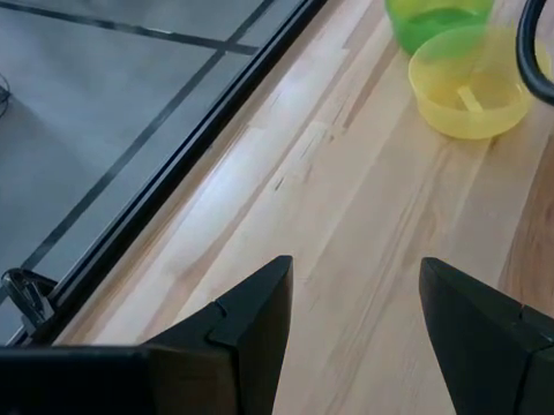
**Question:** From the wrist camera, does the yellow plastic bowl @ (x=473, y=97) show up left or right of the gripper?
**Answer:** The yellow plastic bowl @ (x=473, y=97)? right.

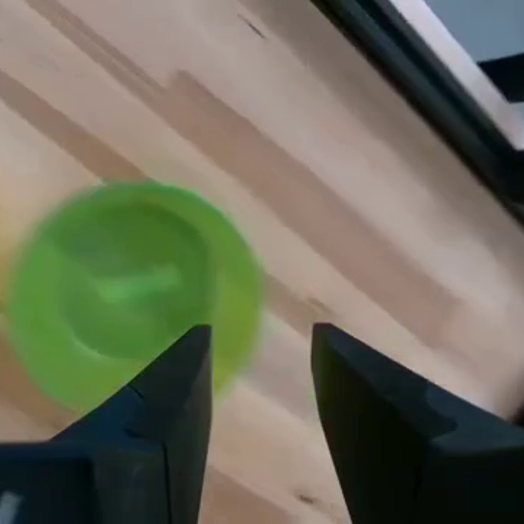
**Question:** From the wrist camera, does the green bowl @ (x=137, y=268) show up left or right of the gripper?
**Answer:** The green bowl @ (x=137, y=268)? left.

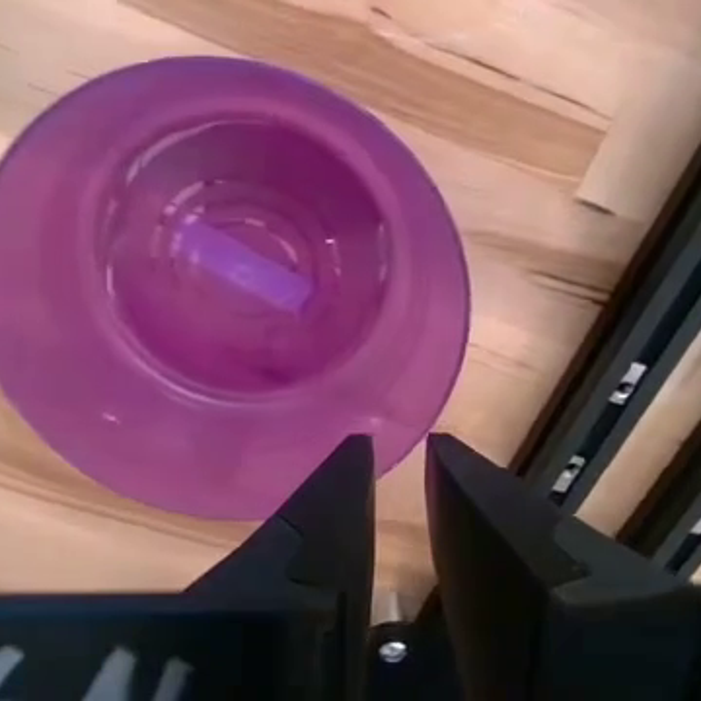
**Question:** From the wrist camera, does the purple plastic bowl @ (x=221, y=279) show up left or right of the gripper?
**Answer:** The purple plastic bowl @ (x=221, y=279)? left.

